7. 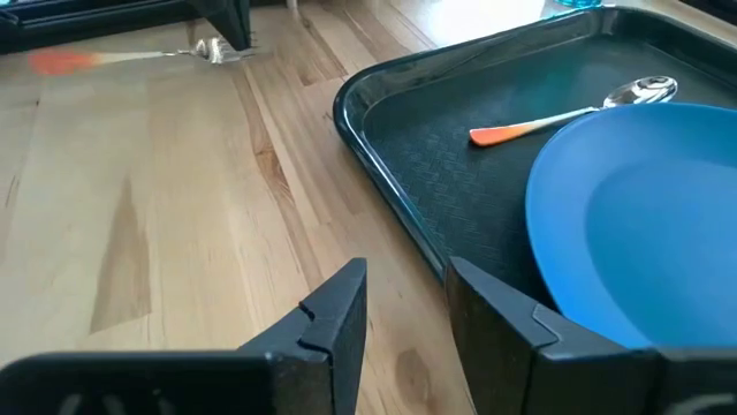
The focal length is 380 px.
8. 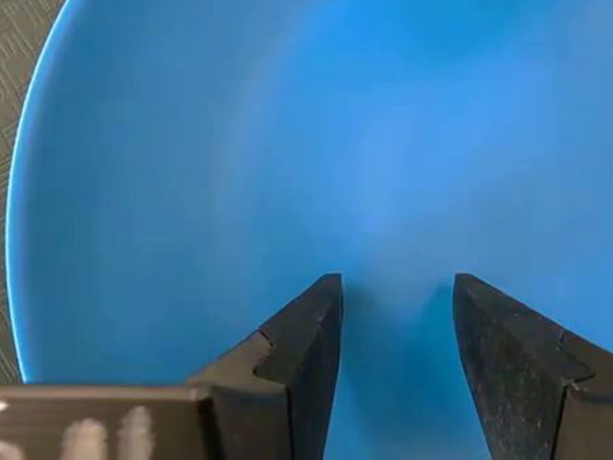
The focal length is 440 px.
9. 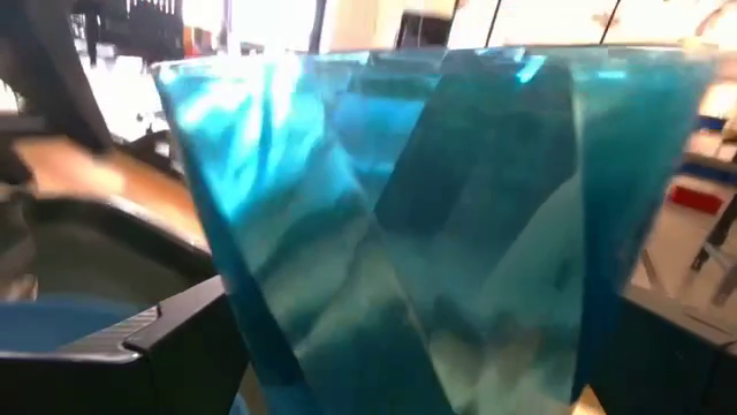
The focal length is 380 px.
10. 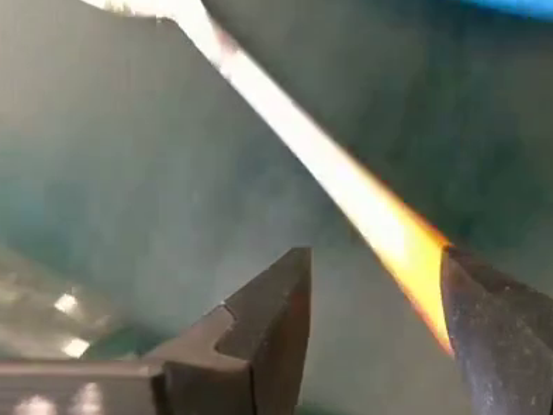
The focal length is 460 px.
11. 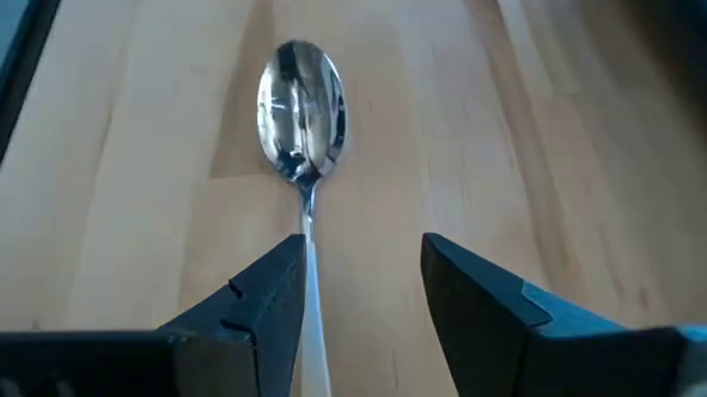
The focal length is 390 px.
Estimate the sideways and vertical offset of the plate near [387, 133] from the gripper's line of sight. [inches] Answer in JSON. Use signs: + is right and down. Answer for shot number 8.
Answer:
{"right_in": -0.1, "down_in": -1.4}
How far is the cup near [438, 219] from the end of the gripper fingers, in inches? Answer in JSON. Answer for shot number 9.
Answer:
{"answer_in": 1.9}
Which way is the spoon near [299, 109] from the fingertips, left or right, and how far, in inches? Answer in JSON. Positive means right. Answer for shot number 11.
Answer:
{"right_in": -0.9}
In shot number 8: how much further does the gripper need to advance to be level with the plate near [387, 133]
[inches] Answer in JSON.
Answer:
{"answer_in": 1.0}
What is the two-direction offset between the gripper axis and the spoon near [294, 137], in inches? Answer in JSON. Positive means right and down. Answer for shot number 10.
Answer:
{"right_in": -0.8, "down_in": -1.1}
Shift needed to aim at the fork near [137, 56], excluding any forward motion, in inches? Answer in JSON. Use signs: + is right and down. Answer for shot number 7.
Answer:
{"right_in": -10.3, "down_in": -2.7}
